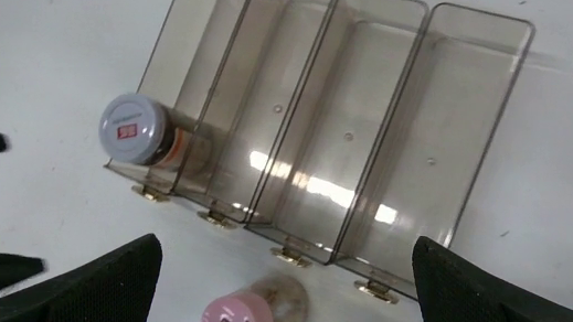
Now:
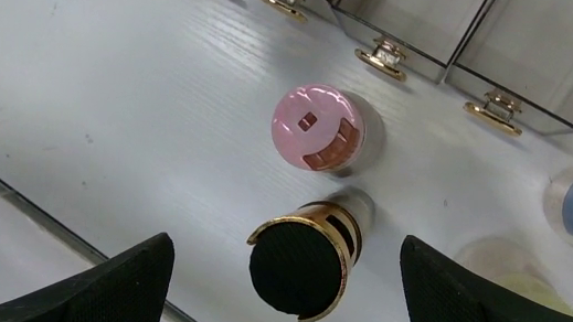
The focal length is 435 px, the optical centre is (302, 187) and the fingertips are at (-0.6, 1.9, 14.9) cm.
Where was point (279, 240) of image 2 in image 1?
out of view
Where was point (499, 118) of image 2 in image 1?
[378, 294]
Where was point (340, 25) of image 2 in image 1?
[260, 229]
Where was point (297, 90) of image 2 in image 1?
[216, 301]
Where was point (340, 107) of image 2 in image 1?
[245, 313]
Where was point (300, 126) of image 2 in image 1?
out of view
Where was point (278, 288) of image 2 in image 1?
out of view
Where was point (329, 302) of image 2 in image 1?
out of view
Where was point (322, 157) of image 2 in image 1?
out of view
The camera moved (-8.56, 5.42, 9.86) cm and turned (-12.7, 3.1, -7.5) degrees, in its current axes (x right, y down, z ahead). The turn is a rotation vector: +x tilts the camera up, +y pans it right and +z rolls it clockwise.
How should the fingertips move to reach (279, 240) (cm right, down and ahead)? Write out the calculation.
Same point in image 1: out of view, so can't triangulate
Depth ≈ 16.9 cm
Right of the camera = (x - centre x) · depth / focal length = (279 - 302) · 16.9 / 435 = -0.9 cm
Down from the camera = (y - centre y) · depth / focal length = (240 - 187) · 16.9 / 435 = 2.1 cm
From the fingertips = (right, down, depth) - fingertips = (-0.9, 2.1, 16.9) - (-0.6, 1.9, 14.9) = (-0.3, 0.2, 2.0) cm
If I closed now, would that point be between the fingertips? maybe
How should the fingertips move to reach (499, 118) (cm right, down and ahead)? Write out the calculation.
Same point in image 1: (378, 294)
Lens distortion: small
Corrected for the turn = (378, 294) rotated by (12.7, -3.1, 7.5) degrees = (344, 202)
Shift in x = 344 - 499 = -155 px
Pixels from centre = 344 - 302 = 42 px
Depth = (focal length · move right - pixels from centre · move ahead) / shift = (435 · (-8.56) - 42 · 9.86) / (-155) = (-3723.6 - 414.12) / (-155) = -4137.72 / (-155) = 26.7 cm
Right of the camera ≈ 12.2 cm
Down from the camera ≈ -4.3 cm
From the fingertips = (right, down, depth) - fingertips = (12.2, -4.3, 26.7) - (-0.6, 1.9, 14.9) = (12.8, -6.2, 11.8) cm
If I closed now, would that point be between the fingertips? no
